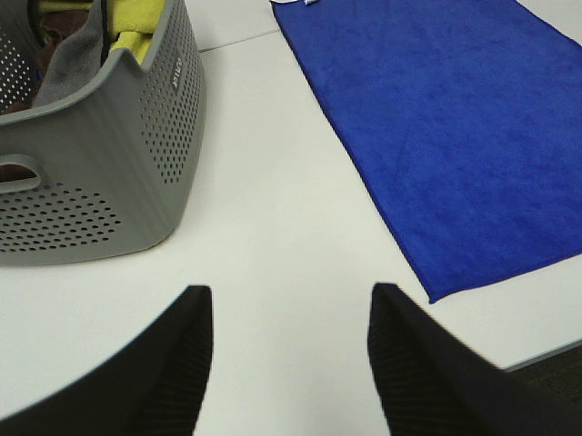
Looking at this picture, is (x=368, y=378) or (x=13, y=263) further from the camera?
(x=13, y=263)

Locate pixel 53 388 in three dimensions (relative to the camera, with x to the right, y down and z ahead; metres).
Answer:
(-0.199, 0.161, 0.382)

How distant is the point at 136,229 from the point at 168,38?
19.7cm

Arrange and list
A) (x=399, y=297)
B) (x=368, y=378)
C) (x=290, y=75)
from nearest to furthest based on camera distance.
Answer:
(x=399, y=297), (x=368, y=378), (x=290, y=75)

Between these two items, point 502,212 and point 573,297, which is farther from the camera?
point 502,212

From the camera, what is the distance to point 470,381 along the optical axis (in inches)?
2.91

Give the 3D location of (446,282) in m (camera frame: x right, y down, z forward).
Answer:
(0.136, 0.073, 0.391)

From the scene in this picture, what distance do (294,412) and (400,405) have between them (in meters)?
0.27

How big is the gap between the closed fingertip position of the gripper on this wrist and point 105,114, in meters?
0.28

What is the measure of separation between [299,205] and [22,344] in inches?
11.42

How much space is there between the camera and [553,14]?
0.63 meters

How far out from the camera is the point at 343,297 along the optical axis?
1.301 feet

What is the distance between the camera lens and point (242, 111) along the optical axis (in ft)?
1.94

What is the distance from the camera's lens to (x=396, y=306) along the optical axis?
4.01 inches

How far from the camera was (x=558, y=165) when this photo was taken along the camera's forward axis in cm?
45.6

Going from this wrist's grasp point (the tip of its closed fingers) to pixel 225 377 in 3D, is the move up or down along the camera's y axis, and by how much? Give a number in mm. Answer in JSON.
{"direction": "down", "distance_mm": 114}

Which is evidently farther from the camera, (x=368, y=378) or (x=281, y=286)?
(x=281, y=286)

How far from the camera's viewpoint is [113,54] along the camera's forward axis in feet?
1.13

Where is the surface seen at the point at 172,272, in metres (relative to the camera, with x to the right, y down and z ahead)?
(-0.115, 0.073, 0.441)

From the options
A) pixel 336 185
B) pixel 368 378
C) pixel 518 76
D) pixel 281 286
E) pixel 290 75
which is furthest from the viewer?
pixel 290 75

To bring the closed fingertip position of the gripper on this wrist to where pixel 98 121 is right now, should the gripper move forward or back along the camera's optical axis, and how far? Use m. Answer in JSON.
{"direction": "forward", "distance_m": 0.217}

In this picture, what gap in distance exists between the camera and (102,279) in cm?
44.8

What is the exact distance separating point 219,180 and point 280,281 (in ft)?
0.51

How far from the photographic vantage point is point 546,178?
1.467 feet

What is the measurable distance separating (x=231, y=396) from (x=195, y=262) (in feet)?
0.45

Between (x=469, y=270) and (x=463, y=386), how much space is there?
0.35 m

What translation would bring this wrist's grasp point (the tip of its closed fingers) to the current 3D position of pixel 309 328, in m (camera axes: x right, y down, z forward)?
(0.017, 0.079, 0.262)
